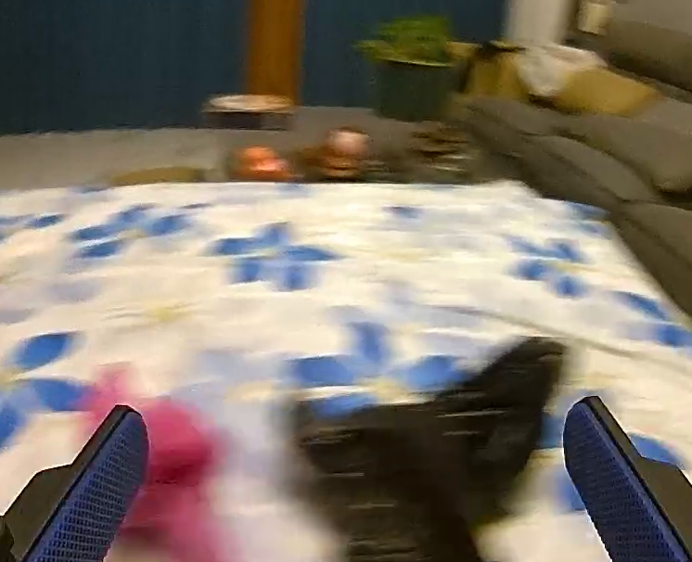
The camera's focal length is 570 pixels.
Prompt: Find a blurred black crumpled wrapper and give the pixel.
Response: column 425, row 477

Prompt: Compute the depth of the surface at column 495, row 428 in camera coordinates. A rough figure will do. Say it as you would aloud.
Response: Two hundred thirty-eight millimetres

